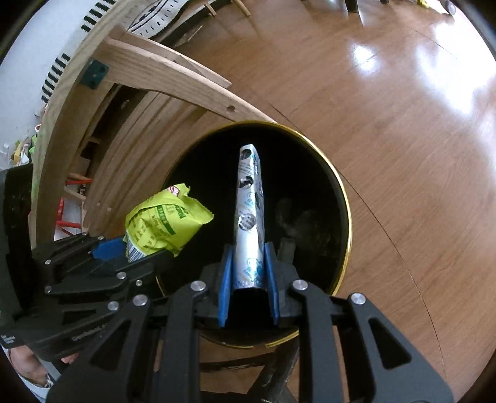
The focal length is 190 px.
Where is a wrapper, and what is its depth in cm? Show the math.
Pixel: (250, 198)
Endpoints: (235, 216), (263, 216)
Size in the image = 263 - 235 = 28 px
Actual size ~ 1.7 cm
Depth = focal length * actual size / size in the image = 190 * 1.7 / 28 = 11.5 cm
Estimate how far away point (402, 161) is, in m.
0.333
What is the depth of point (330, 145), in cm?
42.2
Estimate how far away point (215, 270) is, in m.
0.087
